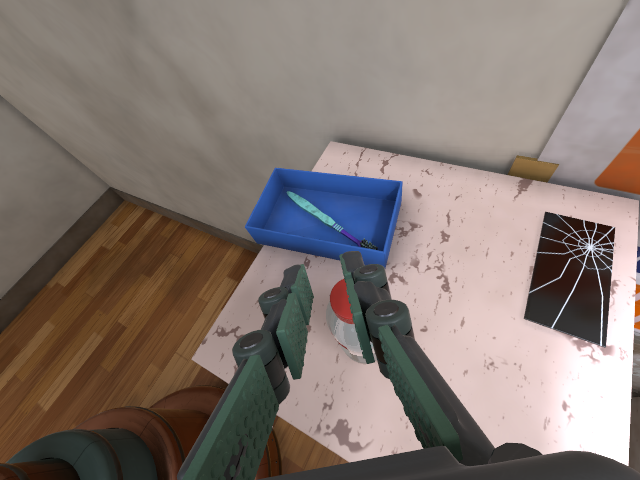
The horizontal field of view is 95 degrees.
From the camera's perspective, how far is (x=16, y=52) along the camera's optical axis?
0.823 meters

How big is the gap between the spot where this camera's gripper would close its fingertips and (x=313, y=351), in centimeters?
19.9

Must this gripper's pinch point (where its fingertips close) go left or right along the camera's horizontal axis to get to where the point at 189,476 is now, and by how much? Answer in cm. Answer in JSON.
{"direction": "left", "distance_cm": 3.3}

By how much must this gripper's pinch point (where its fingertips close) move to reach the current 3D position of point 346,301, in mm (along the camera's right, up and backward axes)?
(16, -17, -50)

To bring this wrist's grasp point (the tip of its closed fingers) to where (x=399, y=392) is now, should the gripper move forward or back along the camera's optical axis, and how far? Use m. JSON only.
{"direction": "back", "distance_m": 0.074}

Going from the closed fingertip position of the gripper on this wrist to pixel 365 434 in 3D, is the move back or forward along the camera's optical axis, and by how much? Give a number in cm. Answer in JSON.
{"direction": "forward", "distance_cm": 12.1}

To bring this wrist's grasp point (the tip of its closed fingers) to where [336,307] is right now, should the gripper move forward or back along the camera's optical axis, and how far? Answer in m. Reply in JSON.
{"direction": "forward", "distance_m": 0.049}

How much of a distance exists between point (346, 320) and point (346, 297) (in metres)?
0.017

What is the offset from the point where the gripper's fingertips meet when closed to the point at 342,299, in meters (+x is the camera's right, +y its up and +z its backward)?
(0.013, -0.016, -0.051)

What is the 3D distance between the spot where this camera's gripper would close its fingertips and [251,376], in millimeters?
78

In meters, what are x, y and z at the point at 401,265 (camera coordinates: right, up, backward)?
(0.103, -0.032, -0.372)

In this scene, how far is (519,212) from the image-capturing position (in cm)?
37.7

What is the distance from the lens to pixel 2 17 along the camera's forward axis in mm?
702

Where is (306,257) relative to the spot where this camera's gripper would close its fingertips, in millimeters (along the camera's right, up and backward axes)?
(-22, 5, -237)

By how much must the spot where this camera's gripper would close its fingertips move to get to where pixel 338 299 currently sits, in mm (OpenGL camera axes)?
(10, -16, -52)

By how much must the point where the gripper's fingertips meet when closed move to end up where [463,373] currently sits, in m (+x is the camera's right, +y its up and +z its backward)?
(0.143, -0.107, -0.131)

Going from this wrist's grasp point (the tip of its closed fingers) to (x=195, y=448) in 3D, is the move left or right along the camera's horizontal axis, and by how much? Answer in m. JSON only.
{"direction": "left", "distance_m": 0.035}

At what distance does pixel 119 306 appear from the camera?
1397 mm
